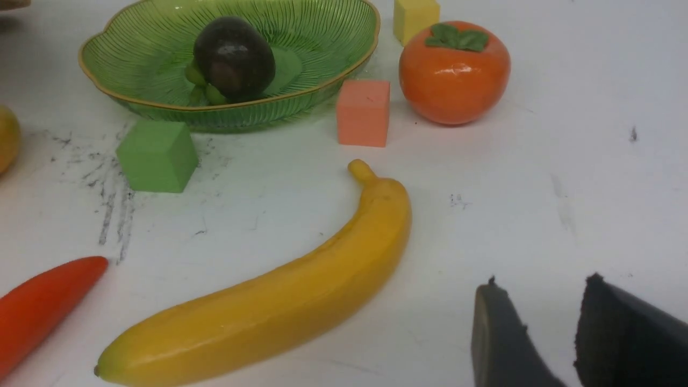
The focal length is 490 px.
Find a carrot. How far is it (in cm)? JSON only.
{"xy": [42, 301], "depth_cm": 24.2}
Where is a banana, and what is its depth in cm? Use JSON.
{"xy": [280, 289], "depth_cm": 22.5}
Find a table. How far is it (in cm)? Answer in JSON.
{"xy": [537, 187], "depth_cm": 31.6}
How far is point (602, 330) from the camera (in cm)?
10.3
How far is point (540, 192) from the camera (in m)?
0.313
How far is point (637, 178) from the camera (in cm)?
31.8
